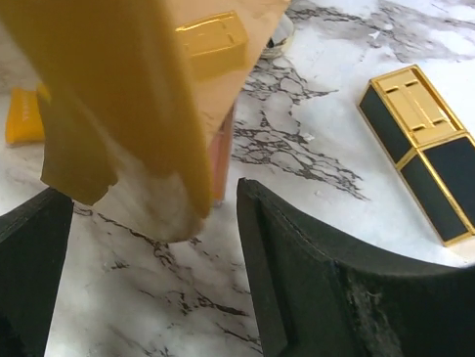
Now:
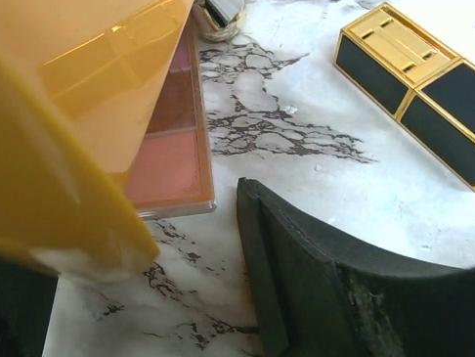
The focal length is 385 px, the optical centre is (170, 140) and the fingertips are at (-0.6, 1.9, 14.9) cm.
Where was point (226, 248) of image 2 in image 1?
[224, 240]
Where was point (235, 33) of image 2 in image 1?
[277, 55]
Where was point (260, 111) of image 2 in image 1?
[281, 132]
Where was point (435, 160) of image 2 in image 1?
[419, 212]
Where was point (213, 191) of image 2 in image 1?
[224, 191]
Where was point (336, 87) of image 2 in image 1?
[354, 127]
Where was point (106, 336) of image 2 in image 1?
[109, 286]
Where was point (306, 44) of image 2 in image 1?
[338, 81]
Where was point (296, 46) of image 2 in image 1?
[329, 80]
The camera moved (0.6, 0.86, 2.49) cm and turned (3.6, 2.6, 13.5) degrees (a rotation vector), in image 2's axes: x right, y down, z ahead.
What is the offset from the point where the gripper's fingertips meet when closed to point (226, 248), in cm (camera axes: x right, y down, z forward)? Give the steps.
In image 1: (224, 240)
Lens distortion: small
Without the rotation = (224, 240) rotated by (-3.6, -2.6, -13.5) degrees = (232, 252)
Parallax in x = 232 − 226 = 6 px, too small to triangulate
Estimated depth ≈ 14.5 cm
Right of the camera = (x − centre x) × depth / focal length = (226 − 170) × 14.5 / 385 = 2.1 cm
Down from the camera = (y − centre y) × depth / focal length = (248 − 140) × 14.5 / 385 = 4.1 cm
From the fingertips = (right, down, depth) − fingertips = (2.1, 4.1, 14.5) − (-0.6, 1.9, 14.9) = (2.7, 2.2, -0.4) cm
Would the fingertips close on that exact spot? maybe
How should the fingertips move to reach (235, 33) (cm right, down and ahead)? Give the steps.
In image 1: (277, 55)
Lens distortion: small
Without the rotation = (277, 55) rotated by (-3.6, -2.6, -13.5) degrees = (238, 61)
Parallax in y = 61 − 33 = 28 px
Pixels from centre = 61 − 140 = -79 px
Depth = (focal length × move down − pixels from centre × move ahead) / parallax = (385 × 0.86 − (-79) × 2.49) / 28 = (331.1 − (-196.71)) / 28 = 527.81 / 28 = 18.9 cm
Right of the camera = (x − centre x) × depth / focal length = (235 − 170) × 18.9 / 385 = 3.2 cm
Down from the camera = (y − centre y) × depth / focal length = (33 − 140) × 18.9 / 385 = -5.3 cm
From the fingertips = (right, down, depth) − fingertips = (3.2, -5.3, 18.9) − (-0.6, 1.9, 14.9) = (3.8, -7.2, 4.0) cm
Would the fingertips close on that exact spot? no
